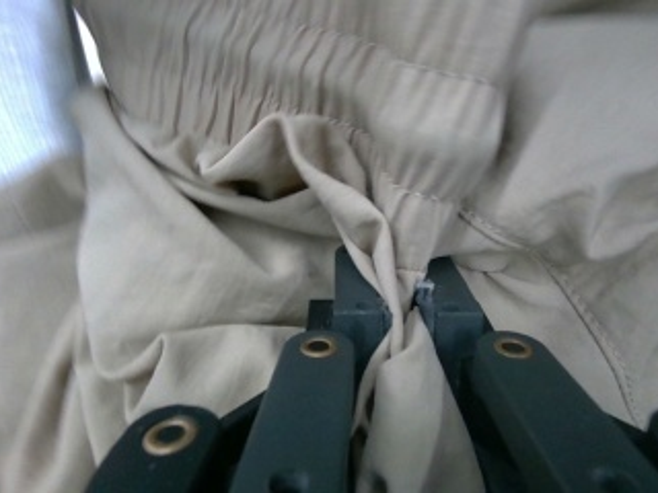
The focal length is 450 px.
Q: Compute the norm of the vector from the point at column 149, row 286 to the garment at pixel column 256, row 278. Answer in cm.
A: 2.4
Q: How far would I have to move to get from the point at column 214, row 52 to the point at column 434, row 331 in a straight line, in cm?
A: 7.4
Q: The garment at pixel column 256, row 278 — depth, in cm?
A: 9.6
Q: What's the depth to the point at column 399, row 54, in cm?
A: 8.3
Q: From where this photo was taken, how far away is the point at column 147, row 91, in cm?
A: 10.6
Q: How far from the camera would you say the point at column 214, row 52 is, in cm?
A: 9.7
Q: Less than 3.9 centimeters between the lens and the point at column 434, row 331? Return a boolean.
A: False
